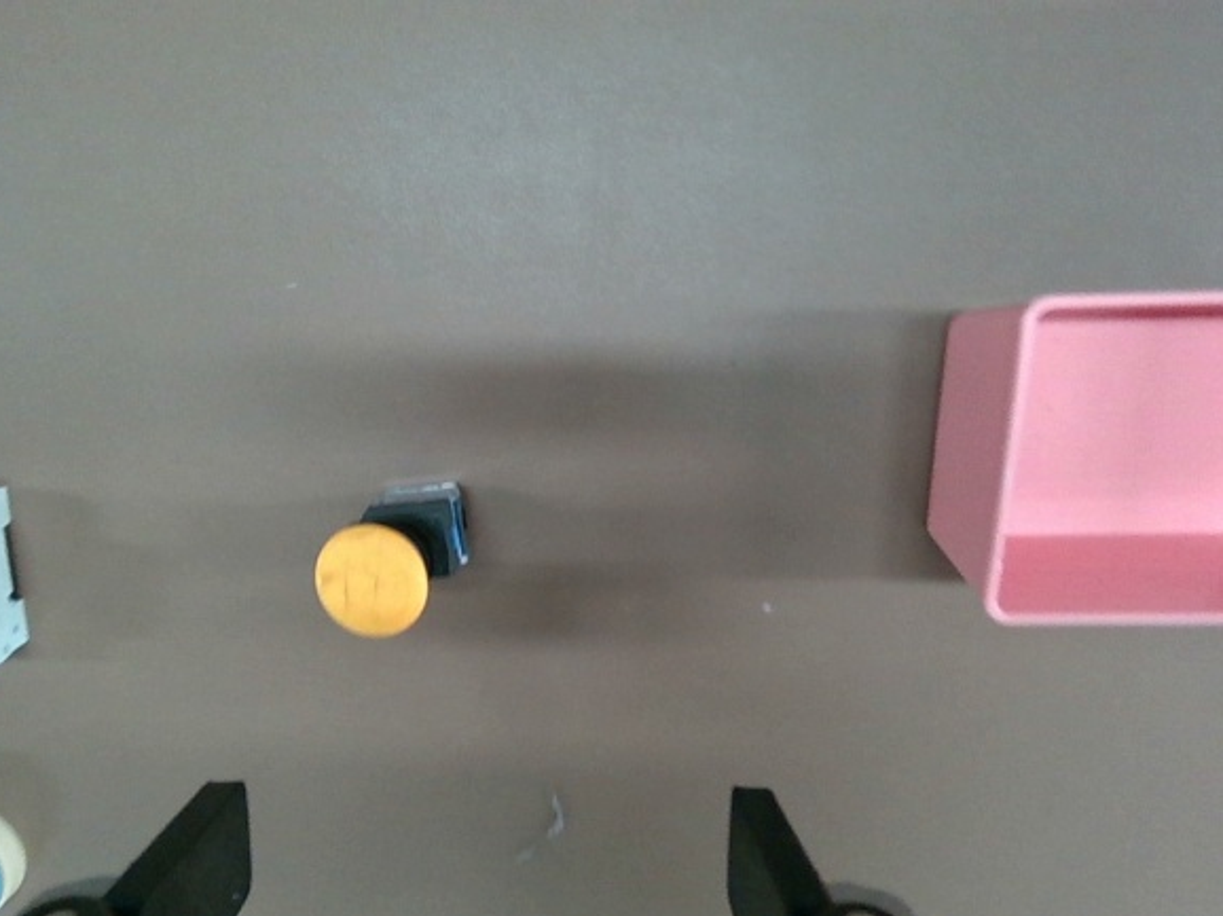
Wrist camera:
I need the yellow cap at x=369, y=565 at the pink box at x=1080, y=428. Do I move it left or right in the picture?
Right.
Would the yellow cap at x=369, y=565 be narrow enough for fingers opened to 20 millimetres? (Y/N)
N.
